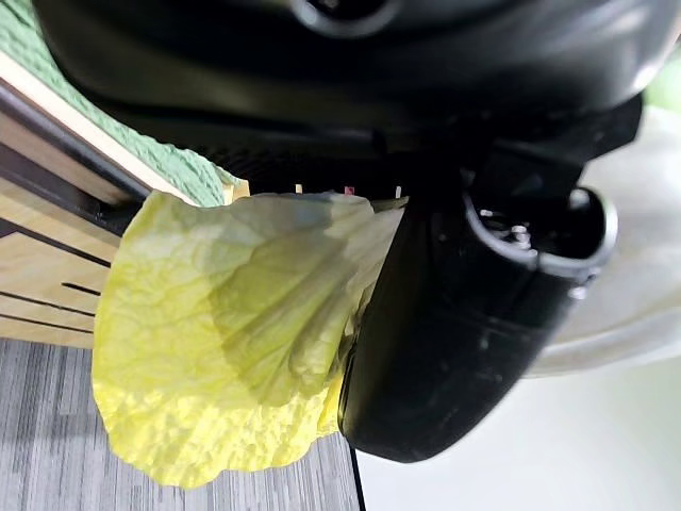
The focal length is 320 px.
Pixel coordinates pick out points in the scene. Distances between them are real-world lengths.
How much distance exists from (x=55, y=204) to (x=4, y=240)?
0.124 m

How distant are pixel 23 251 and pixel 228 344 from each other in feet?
1.501

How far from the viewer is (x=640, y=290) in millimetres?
76

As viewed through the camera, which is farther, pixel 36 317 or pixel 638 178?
pixel 36 317

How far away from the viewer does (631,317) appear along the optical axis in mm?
79

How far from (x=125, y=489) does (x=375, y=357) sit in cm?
108.1

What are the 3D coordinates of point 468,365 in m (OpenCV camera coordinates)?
(0.021, 0.019, 0.061)

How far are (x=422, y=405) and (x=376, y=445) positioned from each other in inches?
0.89

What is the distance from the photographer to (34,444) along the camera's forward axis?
653mm

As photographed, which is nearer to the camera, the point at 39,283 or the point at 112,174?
the point at 112,174

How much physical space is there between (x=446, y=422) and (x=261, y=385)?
0.197ft

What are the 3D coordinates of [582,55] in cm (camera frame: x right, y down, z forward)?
(3.1, -2.9, 4.4)

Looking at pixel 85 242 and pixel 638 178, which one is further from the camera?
pixel 85 242

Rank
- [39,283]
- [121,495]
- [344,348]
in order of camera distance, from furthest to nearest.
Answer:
[121,495], [39,283], [344,348]

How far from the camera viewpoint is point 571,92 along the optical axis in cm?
4.7

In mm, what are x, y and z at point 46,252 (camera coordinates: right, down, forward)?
(-383, -19, 392)

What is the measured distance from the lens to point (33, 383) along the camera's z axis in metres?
0.687

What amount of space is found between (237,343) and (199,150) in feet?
0.199

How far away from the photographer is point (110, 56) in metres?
0.043

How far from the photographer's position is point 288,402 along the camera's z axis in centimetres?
10.7

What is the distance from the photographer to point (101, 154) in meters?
0.259

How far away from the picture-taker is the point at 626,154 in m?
0.072

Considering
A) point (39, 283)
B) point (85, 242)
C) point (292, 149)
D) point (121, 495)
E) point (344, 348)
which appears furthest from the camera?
point (121, 495)
